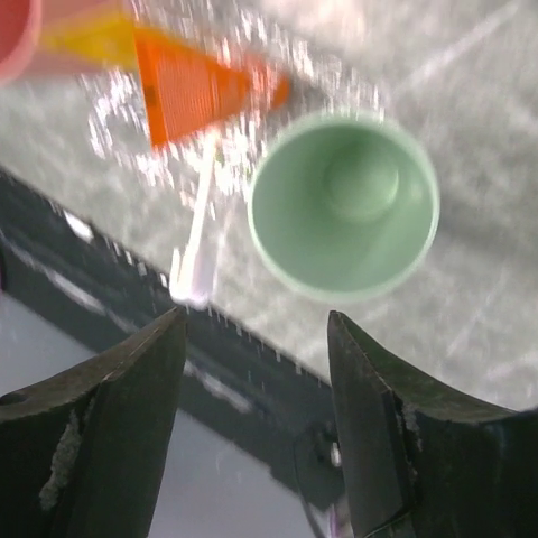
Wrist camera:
What side-to-side motion aligns the claw with the green cup at (343, 207), in cm? Tell me briefly.
Answer: For the green cup at (343, 207): 5.8 centimeters right.
how far in front of the tool tip is the green cup at (343, 207), along the approach
(Unit: cm) Tell me briefly.
Answer: The green cup at (343, 207): 16.3 centimeters.
